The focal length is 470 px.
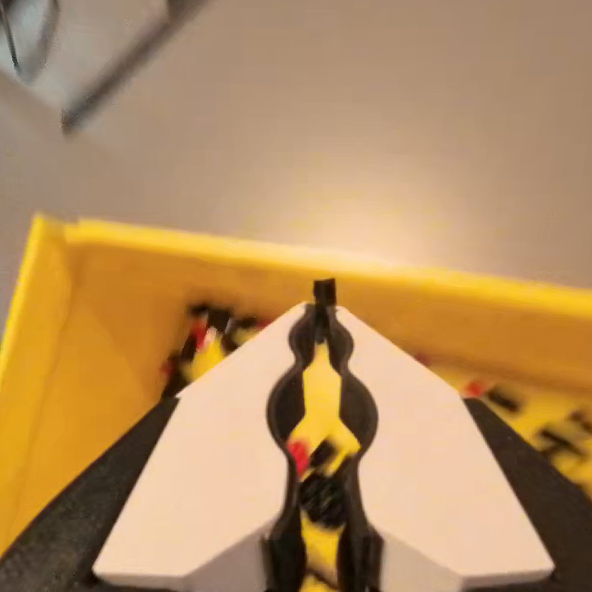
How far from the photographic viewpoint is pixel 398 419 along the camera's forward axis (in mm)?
87

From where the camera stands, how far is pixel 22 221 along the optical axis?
45.6cm

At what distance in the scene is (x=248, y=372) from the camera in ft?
0.337

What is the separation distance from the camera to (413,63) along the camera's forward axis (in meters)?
0.286

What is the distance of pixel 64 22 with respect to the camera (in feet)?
1.582

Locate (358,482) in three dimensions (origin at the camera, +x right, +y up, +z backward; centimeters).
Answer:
(1.1, -3.2, -7.4)

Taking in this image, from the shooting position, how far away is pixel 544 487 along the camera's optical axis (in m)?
0.070

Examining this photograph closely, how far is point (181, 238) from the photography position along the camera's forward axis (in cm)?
20.2

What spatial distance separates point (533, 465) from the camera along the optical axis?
7.5 centimetres

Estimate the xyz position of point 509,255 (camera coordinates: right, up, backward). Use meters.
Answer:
(0.108, 0.017, -0.232)

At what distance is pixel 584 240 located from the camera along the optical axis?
0.216 meters
